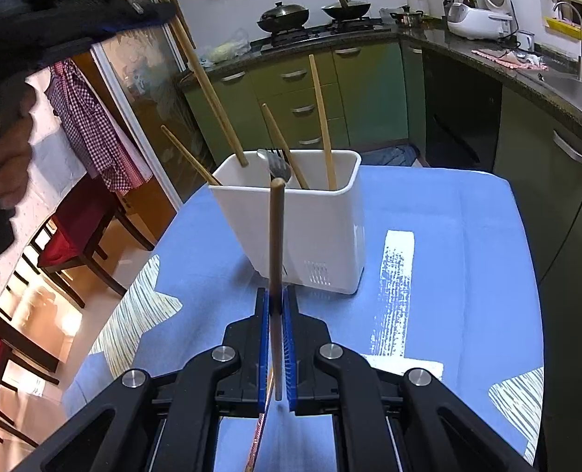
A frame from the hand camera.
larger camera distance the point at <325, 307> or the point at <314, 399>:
the point at <325, 307>
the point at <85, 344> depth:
1.28 m
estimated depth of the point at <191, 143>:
1.54 m
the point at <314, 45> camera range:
1.26 m
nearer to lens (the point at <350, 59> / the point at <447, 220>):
the point at <447, 220>
